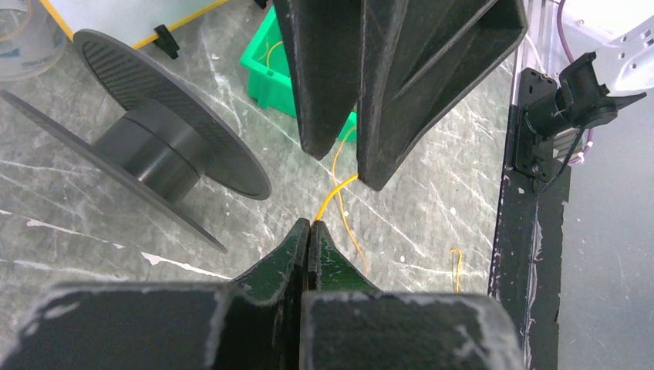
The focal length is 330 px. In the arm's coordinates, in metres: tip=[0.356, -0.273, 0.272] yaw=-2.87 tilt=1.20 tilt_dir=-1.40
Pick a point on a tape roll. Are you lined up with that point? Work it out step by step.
Tape roll: pixel (32, 45)
Spot straight below the gripper: (268, 265)
Error right in the picture ≈ -0.265 m
Error up in the picture ≈ 0.217 m
Picture right, in the arm's axes = (cos(yaw), sin(yaw)) = (cos(-2.87), sin(-2.87)) = (-0.963, -0.268)
Picture up, in the arm's axes = (-sin(yaw), cos(yaw)) = (0.268, -0.963)
Move = error right * picture right + error up * picture up = -0.265 * (-0.963, -0.268) + 0.217 * (0.268, -0.963) = (0.313, -0.138) m
Goal = tip + move = (0.356, -0.273) + (0.313, -0.138) = (0.669, -0.411) m
Length of the move = sqrt(0.313^2 + (-0.138)^2) = 0.342 m
Lined up (within 0.02 m)? 0.342 >= 0.02, so no
